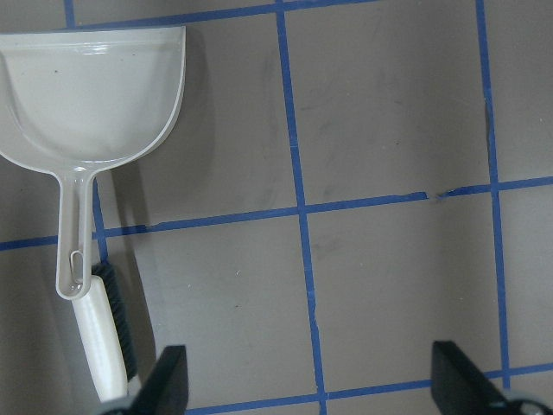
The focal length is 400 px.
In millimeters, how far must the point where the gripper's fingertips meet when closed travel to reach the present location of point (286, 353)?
363

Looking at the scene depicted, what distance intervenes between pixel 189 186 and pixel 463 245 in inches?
13.51

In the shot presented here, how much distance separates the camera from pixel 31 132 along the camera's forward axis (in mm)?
468

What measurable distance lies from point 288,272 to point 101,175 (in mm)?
252

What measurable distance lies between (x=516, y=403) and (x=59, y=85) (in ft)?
1.695

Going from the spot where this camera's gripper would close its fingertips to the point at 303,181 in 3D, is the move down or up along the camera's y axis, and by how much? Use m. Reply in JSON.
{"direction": "up", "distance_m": 0.090}

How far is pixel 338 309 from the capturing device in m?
0.499

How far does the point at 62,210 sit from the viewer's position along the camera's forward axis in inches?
15.96

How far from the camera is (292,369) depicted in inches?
19.86

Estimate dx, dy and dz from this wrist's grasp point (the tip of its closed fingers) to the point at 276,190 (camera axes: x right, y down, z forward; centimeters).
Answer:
(-1.4, -8.0, 32.3)

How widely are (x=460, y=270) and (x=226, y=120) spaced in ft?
1.117

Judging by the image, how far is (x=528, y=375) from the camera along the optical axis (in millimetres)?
512

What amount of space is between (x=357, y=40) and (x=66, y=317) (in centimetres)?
48.4

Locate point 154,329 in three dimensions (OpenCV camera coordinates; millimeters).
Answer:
(-152, 150, 496)

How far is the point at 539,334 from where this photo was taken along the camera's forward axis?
0.508 meters

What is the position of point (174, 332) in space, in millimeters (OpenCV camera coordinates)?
(-127, 153, 497)

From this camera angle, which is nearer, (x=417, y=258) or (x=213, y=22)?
(x=213, y=22)

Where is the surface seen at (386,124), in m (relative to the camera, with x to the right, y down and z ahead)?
(0.130, -0.101, 0.479)

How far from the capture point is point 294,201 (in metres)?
0.485

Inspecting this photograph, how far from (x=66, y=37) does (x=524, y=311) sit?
64.2 cm

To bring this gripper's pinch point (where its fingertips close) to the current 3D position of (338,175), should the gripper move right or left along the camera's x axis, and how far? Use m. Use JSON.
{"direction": "right", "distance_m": 0.061}

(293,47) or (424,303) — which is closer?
(293,47)

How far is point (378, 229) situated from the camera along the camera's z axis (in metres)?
0.491

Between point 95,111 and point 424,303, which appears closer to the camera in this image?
point 95,111

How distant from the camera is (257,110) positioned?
47.5cm
